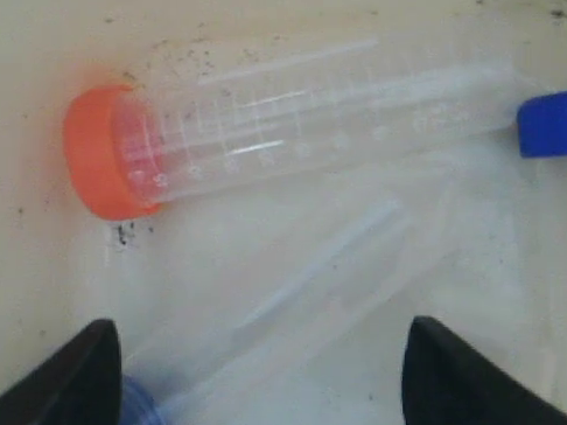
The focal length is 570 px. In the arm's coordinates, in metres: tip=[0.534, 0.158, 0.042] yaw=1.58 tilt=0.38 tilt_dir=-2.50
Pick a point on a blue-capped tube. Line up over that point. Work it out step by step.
Blue-capped tube: at (279, 302)
Going straight down, the gripper lands at: (294, 315)
Offset right in the picture ≈ -0.004 m
Offset up in the picture ≈ 0.003 m
Picture right, in the arm's axes = (cos(yaw), sin(yaw)) = (cos(1.58), sin(1.58)) = (-0.009, 1.000)
Picture up, in the arm's axes = (-sin(yaw), cos(yaw)) = (-1.000, -0.009)
Move = offset right · picture right + offset up · picture up = -0.004 · (-0.009, 1.000) + 0.003 · (-1.000, -0.009) = (-0.003, -0.004) m
New position = tip + move = (0.534, 0.158) + (-0.003, -0.004) = (0.531, 0.154) m
Distance to move = √((-0.003)² + (-0.004)²) = 0.005 m
Lined up before the move (within 0.02 m)? 0.005 < 0.02, so yes
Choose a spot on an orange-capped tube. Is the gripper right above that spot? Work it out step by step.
Orange-capped tube: at (291, 126)
Going straight down, the gripper lands at: (294, 315)
Offset right in the picture ≈ -0.001 m
Offset up in the picture ≈ 0.051 m
Picture right, in the arm's axes = (cos(yaw), sin(yaw)) = (cos(1.58), sin(1.58)) = (-0.009, 1.000)
Picture up, in the arm's axes = (-sin(yaw), cos(yaw)) = (-1.000, -0.009)
Move = offset right · picture right + offset up · picture up = -0.001 · (-0.009, 1.000) + 0.051 · (-1.000, -0.009) = (-0.051, -0.001) m
New position = tip + move = (0.534, 0.158) + (-0.051, -0.001) = (0.483, 0.157) m
Distance to move = √((-0.051)² + (-0.001)²) = 0.051 m
Lined up (within 0.02 m)? 0.051 ≥ 0.02, so no
